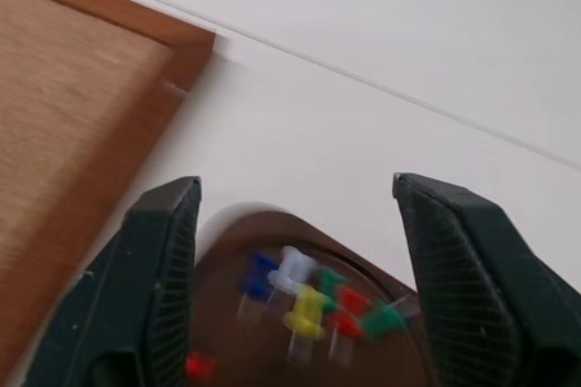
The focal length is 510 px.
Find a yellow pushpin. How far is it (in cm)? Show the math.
Pixel: (303, 320)
Edge pixels: (290, 357), (319, 292)
Apparent size = sqrt((319 - 290)^2 + (357 - 292)^2) = 71 px
Actual size ≈ 2.2 cm
Depth = focal length * actual size / apparent size = 510 * 2.2 / 71 = 15.8 cm
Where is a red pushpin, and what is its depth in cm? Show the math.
Pixel: (352, 304)
Edge pixels: (335, 359), (356, 292)
Apparent size = sqrt((356 - 335)^2 + (359 - 292)^2) = 70 px
Actual size ≈ 2.3 cm
Depth = focal length * actual size / apparent size = 510 * 2.3 / 70 = 16.8 cm
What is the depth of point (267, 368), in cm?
14.4
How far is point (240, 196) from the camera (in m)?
0.187
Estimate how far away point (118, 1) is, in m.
0.232
